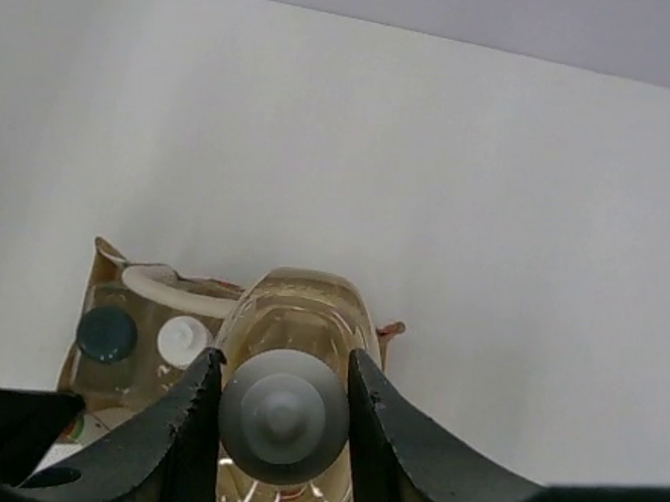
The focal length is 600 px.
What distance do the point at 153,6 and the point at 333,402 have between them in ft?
2.161

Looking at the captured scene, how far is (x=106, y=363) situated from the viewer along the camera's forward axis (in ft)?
1.181

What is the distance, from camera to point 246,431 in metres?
0.090

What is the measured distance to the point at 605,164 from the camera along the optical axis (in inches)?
23.65

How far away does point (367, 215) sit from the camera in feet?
1.895

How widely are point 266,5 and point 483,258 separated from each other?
0.361 m

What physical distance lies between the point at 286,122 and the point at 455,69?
0.186 metres

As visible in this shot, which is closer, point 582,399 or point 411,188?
point 582,399

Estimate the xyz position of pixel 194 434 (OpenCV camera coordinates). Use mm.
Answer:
(-22, 28, 91)

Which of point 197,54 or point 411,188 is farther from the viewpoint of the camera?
point 197,54

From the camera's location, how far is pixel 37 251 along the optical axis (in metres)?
0.559

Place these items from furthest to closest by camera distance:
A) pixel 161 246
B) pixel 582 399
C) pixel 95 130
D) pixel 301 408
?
pixel 95 130 → pixel 161 246 → pixel 582 399 → pixel 301 408

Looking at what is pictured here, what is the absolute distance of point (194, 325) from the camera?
35.5 cm

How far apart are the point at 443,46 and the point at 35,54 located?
439mm

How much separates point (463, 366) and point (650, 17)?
0.354 meters

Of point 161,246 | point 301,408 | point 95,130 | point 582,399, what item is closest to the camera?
point 301,408

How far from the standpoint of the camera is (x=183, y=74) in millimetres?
629

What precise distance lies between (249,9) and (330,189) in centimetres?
23.5

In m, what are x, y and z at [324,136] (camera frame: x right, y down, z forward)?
(-0.011, -0.114, 0.606)

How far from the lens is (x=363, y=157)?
59.8cm

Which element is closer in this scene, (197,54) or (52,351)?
(52,351)

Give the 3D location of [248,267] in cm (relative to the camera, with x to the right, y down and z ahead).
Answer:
(-8.2, 1.6, 55.8)

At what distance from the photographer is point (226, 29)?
25.54 inches
